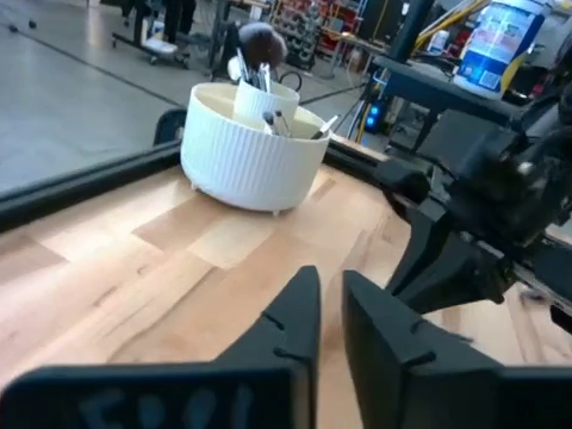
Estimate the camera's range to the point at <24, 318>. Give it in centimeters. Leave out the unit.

22.1

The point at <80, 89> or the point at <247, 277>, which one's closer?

point at <247, 277>

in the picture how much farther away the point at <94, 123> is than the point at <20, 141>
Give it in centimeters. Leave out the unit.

42.5

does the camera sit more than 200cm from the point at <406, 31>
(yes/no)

no

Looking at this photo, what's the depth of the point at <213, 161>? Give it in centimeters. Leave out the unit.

36.3

